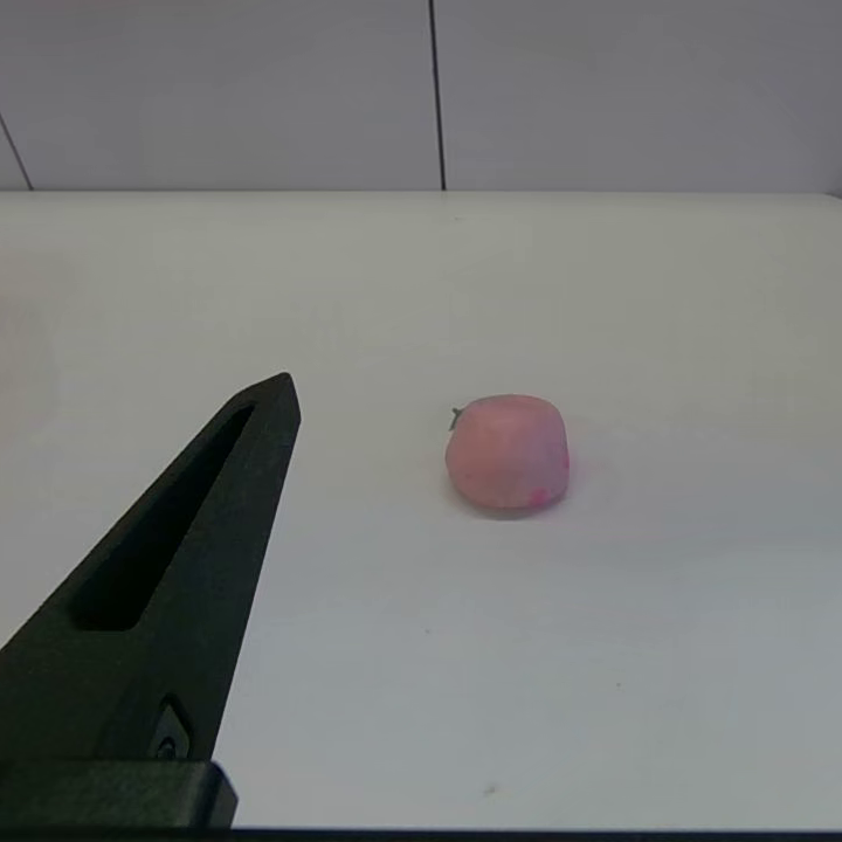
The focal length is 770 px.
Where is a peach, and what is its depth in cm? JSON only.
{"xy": [506, 453], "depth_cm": 38.1}
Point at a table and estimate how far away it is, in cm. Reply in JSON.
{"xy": [654, 656], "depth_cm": 33.3}
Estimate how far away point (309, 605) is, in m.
0.356
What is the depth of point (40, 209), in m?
0.683
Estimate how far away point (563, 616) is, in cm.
35.0
